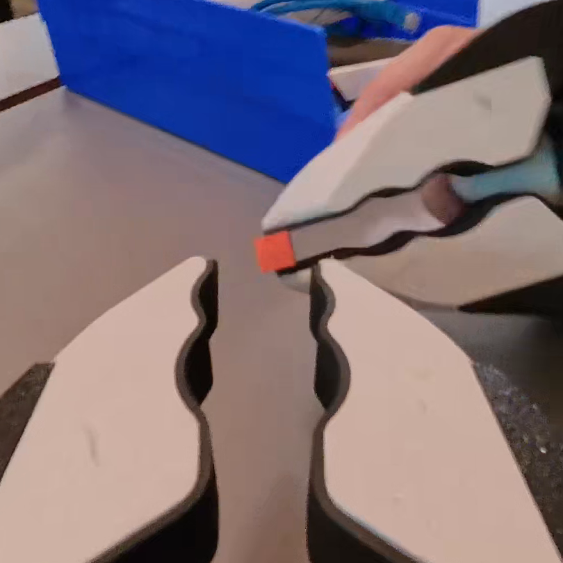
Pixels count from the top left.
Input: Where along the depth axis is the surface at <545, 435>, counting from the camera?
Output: 8.0 cm
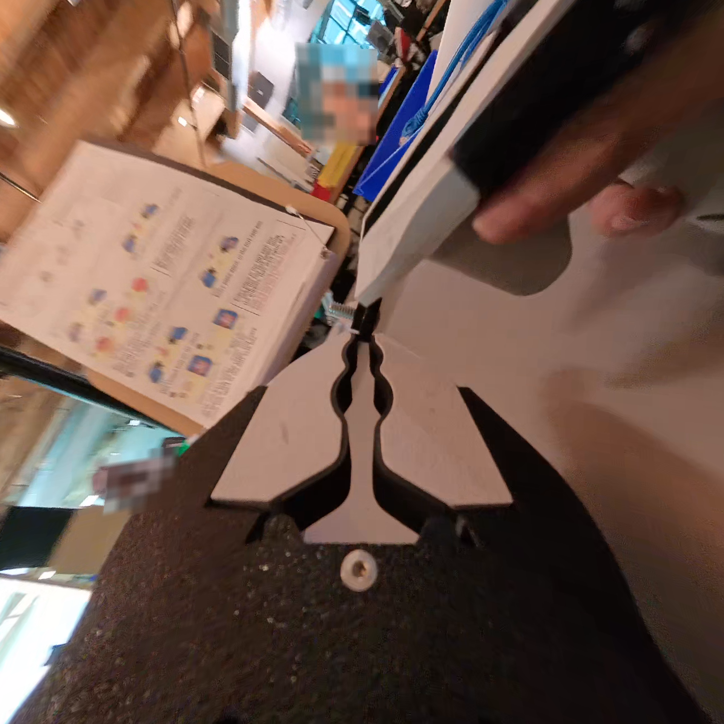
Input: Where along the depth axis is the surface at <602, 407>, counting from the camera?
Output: 13.4 cm
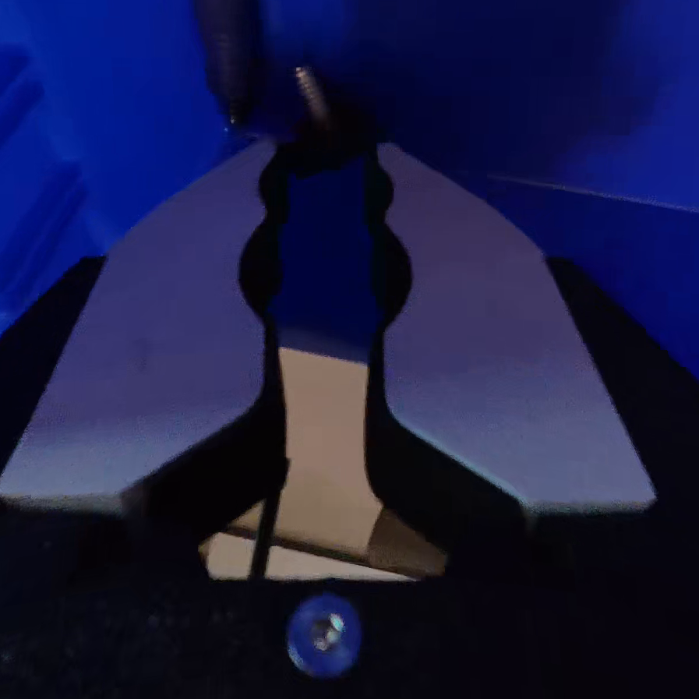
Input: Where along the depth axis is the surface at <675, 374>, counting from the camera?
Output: 8.0 cm
